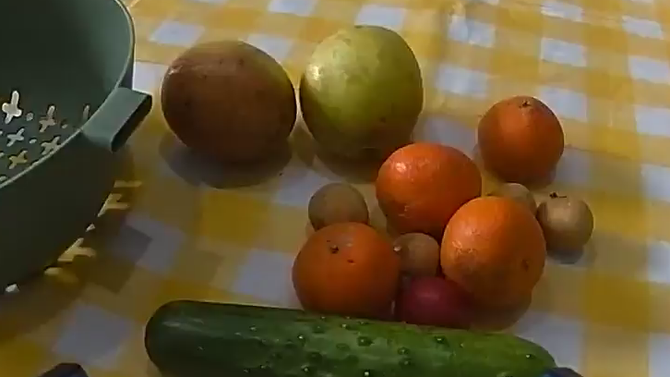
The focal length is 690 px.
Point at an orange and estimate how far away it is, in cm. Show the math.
Position in the image: (493, 249)
Endpoints: (448, 224), (541, 277)
Apparent span = √((541 - 448)² + (277 - 224)²) = 107 px
Real span ≈ 4.5 cm
Distance = focal length · real span / apparent span = 690 · 4.5 / 107 = 29.0 cm
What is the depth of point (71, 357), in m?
0.276
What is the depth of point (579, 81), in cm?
40.6
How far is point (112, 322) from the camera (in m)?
0.290
